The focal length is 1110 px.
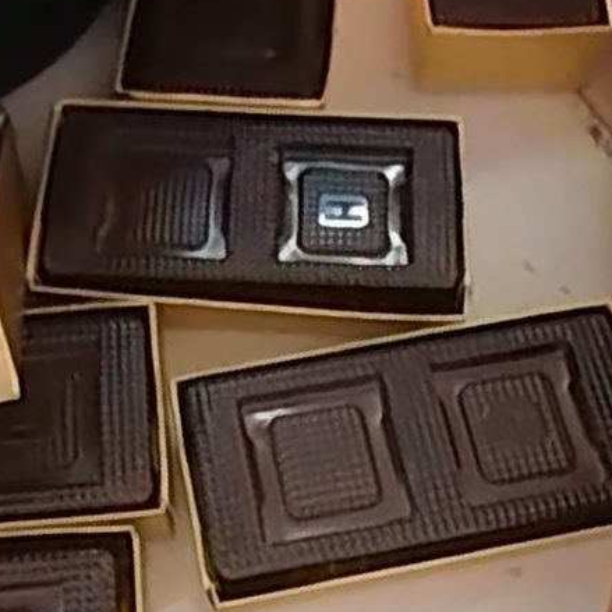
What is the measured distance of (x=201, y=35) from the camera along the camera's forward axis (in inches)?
12.80

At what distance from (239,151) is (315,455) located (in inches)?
3.45

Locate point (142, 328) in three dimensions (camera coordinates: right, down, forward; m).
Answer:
(-0.041, 0.006, 0.279)

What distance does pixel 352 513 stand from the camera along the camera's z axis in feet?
0.865

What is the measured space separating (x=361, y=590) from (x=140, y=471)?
0.212 ft

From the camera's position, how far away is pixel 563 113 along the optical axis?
0.351 metres

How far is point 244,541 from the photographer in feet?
0.840

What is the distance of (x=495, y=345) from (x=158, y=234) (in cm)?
9.3

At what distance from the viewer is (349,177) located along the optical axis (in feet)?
0.997

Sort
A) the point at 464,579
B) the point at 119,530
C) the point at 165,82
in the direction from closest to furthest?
the point at 119,530 → the point at 464,579 → the point at 165,82

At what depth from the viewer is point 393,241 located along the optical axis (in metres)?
0.297

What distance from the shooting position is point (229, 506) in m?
0.259

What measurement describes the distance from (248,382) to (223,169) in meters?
0.064

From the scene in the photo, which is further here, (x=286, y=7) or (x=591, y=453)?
(x=286, y=7)

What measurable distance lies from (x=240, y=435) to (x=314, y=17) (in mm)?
132

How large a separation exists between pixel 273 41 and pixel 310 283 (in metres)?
0.083

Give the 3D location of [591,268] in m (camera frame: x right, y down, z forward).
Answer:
(0.082, -0.011, 0.323)

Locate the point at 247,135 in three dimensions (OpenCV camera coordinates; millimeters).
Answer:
(-16, -47, 305)

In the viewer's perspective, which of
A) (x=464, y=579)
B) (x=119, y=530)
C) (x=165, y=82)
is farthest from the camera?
(x=165, y=82)

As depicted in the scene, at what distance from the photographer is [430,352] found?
0.912 ft

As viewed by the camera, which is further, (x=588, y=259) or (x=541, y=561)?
(x=588, y=259)

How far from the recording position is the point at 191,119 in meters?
0.308

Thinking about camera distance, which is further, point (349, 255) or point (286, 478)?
point (349, 255)
